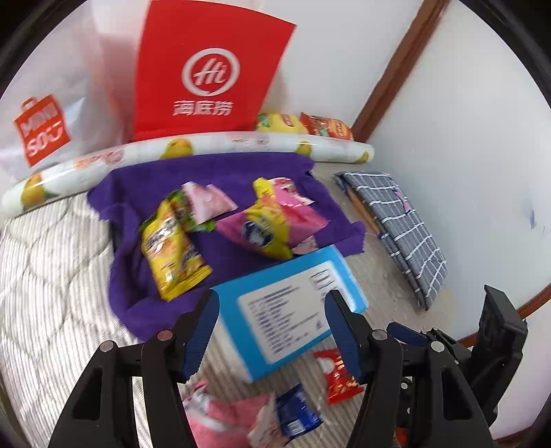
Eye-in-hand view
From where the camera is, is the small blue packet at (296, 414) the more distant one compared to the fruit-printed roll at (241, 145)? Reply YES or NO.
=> NO
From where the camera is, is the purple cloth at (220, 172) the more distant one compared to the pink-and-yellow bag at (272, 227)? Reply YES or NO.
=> YES
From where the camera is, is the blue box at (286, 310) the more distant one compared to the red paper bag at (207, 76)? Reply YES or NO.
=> NO
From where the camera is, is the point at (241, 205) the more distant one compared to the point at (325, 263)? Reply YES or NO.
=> YES
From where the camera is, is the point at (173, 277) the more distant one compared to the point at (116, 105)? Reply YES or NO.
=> NO
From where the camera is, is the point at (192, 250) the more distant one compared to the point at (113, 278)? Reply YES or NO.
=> YES
